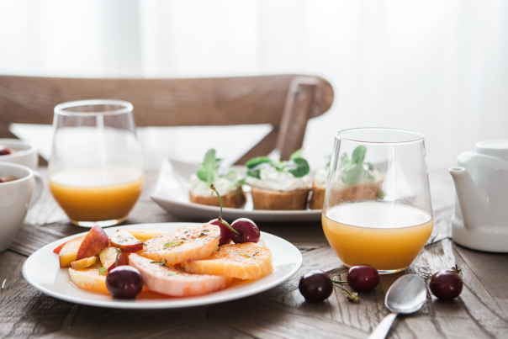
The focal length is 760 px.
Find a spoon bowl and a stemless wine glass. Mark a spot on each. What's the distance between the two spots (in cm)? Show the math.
Spoon bowl: at (406, 294), depth ~ 59.5 cm
Stemless wine glass: at (378, 198), depth ~ 62.5 cm
Gap in the image plane ~ 7.6 cm
Depth gap = 62.5 - 59.5 = 3.0 cm
Distance = sqrt(gap in the image plane**2 + depth gap**2) = sqrt(7.6**2 + 3.0**2) = 8.2 cm
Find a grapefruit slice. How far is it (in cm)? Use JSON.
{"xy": [176, 278], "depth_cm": 56.8}
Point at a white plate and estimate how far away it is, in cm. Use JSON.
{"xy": [68, 291], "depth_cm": 58.5}
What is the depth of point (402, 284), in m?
0.603
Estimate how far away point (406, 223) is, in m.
0.634
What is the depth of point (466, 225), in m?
0.725
